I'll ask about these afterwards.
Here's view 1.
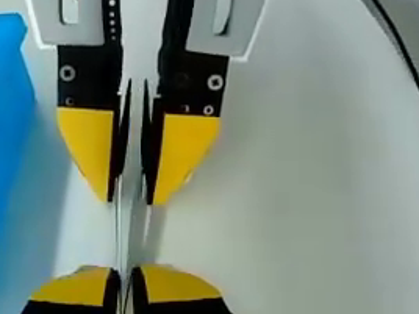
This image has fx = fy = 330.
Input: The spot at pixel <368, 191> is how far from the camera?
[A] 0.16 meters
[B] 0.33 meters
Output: [A] 0.16 meters
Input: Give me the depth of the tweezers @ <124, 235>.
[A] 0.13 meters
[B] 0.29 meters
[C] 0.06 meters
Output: [A] 0.13 meters
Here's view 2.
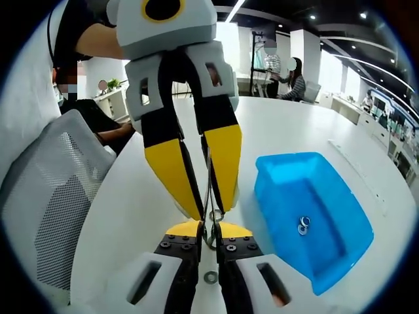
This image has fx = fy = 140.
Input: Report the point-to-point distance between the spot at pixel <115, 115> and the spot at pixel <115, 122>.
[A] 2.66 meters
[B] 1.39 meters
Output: [A] 2.66 meters
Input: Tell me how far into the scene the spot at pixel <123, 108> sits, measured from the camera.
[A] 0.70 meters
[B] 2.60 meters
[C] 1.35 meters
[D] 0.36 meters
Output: [B] 2.60 meters
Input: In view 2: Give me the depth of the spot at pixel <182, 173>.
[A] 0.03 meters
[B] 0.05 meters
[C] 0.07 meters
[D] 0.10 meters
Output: [C] 0.07 meters
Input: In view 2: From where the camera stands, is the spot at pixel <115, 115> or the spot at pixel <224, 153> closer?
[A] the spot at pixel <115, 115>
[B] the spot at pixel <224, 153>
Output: [B] the spot at pixel <224, 153>
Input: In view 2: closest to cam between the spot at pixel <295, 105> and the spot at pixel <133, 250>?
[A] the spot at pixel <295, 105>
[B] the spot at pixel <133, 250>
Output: [B] the spot at pixel <133, 250>
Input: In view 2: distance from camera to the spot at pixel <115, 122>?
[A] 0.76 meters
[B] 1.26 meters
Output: [A] 0.76 meters
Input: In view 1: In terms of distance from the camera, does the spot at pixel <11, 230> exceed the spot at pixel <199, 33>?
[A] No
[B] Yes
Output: [B] Yes
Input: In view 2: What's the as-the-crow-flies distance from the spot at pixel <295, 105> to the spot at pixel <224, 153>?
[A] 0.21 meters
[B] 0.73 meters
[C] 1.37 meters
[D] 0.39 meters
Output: [B] 0.73 meters
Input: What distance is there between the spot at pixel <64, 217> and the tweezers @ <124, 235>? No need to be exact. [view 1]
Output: 0.03 meters
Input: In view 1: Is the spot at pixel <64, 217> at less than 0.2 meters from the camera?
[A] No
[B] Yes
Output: [B] Yes
